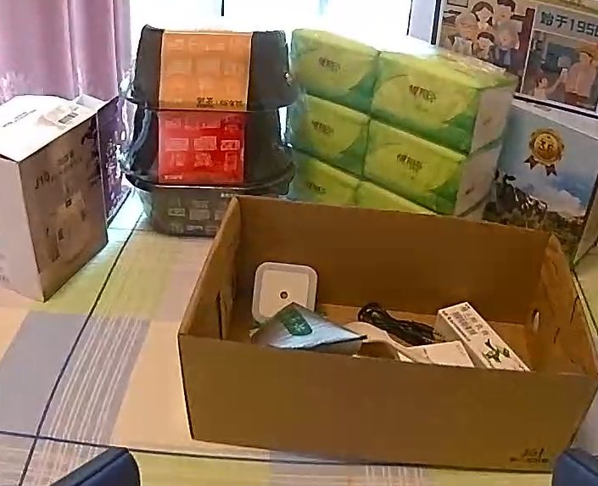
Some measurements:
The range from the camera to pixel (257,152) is 73.1 cm.
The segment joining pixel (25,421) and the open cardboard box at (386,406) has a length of 33.0 cm.
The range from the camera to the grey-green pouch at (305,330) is 50.9 cm.
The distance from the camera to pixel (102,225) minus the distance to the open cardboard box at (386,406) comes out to 27.0 cm.
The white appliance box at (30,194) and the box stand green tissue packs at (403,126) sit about 40.7 cm from each other.
